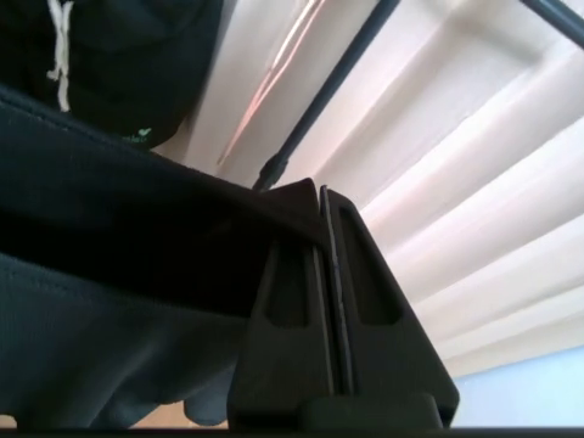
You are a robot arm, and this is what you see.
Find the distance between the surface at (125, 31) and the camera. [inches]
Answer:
22.9 inches or so.
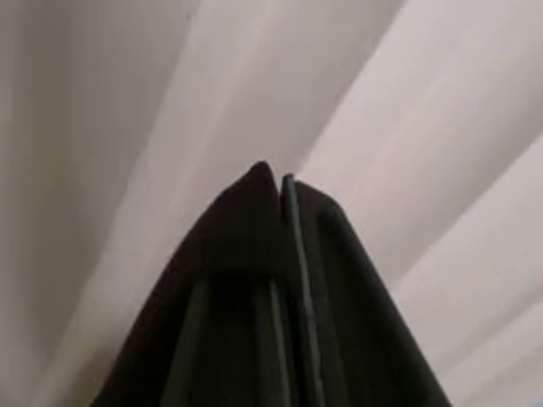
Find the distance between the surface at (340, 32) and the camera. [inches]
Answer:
22.1 inches or so.
